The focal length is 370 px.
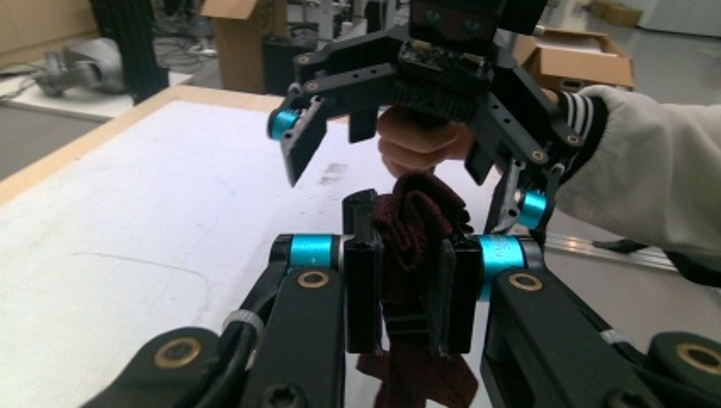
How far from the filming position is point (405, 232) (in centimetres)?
9.8

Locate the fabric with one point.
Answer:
(415, 223)

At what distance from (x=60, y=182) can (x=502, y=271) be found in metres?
0.47

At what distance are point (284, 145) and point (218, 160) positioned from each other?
315 mm

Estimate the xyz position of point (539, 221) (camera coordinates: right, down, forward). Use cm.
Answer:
(7.6, 0.8, 15.7)

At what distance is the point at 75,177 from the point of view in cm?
40.1

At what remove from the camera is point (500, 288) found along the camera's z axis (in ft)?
0.23

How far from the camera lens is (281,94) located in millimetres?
2252

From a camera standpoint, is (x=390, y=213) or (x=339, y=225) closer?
(x=390, y=213)

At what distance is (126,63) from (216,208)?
45.85 inches

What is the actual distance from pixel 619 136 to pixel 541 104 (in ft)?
0.39

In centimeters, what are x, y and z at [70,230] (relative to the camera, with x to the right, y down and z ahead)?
(-26.7, 2.4, 33.6)

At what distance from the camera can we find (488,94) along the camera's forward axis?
0.607 ft

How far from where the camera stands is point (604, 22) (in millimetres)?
4038

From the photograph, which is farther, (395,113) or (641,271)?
(641,271)

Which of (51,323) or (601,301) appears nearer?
(51,323)

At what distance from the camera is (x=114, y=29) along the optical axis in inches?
46.12

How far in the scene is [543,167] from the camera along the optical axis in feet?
0.54
